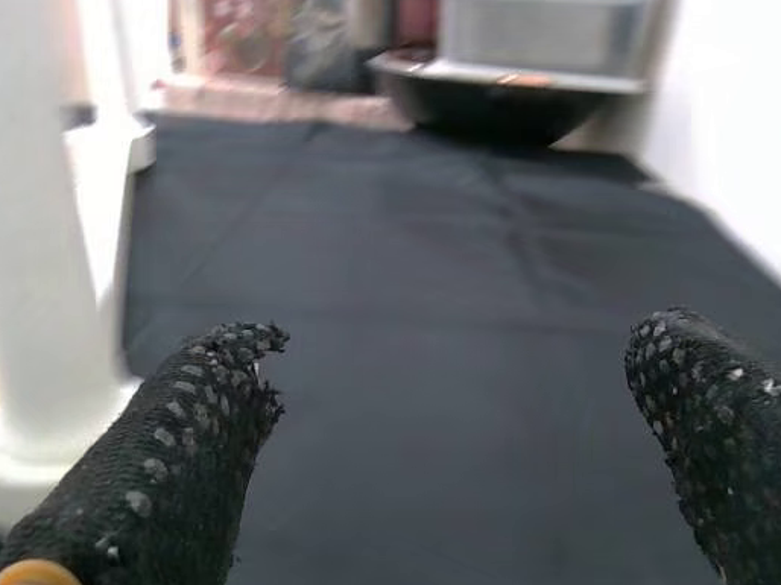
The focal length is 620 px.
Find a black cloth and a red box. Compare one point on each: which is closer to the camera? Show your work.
Black cloth: pixel (462, 512), depth ≈ 23.0 cm
Red box: pixel (249, 3), depth ≈ 103.8 cm
Depths: 23.0 < 103.8
Closer: black cloth
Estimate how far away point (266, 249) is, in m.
0.441
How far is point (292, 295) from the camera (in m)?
0.380
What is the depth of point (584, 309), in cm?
39.9
